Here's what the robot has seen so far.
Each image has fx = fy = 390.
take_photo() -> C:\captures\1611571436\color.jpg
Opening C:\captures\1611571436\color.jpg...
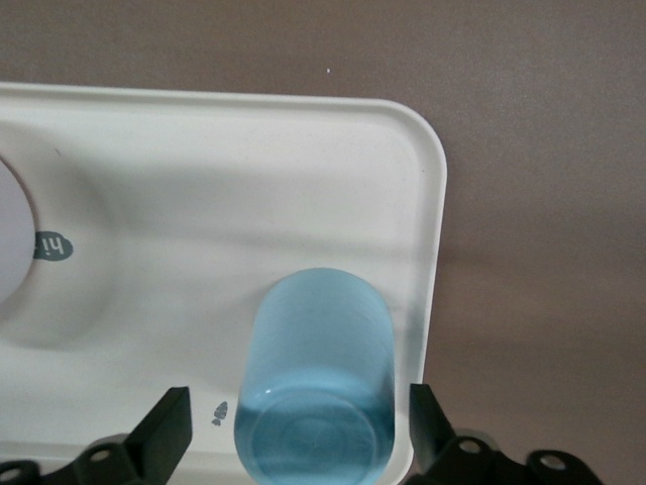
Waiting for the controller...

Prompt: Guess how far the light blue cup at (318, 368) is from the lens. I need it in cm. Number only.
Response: 12.7

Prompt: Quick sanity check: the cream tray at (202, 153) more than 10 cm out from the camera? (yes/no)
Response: Yes

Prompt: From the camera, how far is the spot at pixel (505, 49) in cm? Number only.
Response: 17.6

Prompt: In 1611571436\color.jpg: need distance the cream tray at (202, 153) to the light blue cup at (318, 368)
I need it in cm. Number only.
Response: 11.9

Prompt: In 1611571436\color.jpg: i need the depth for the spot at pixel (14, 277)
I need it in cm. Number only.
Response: 18.4

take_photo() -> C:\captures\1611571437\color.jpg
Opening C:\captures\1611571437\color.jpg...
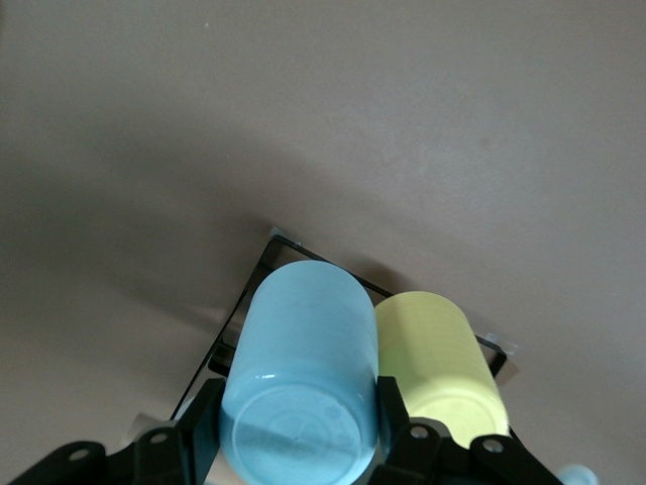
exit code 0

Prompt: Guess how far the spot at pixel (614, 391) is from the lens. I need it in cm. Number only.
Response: 36.0

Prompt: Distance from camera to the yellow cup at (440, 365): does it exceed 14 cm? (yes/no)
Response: Yes

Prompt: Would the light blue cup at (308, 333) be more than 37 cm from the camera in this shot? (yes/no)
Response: No

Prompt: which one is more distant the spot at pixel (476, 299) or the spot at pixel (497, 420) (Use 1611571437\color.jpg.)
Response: spot at pixel (476, 299)

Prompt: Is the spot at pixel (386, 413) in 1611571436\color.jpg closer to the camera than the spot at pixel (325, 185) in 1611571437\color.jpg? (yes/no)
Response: Yes

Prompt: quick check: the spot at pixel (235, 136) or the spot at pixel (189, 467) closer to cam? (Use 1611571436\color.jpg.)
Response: spot at pixel (235, 136)

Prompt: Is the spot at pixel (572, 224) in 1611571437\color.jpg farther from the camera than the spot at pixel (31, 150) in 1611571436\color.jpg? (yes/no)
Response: Yes

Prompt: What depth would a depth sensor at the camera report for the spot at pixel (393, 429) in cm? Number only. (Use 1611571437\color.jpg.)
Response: 11.9

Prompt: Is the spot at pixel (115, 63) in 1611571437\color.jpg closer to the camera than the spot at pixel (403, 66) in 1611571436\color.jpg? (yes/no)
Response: No

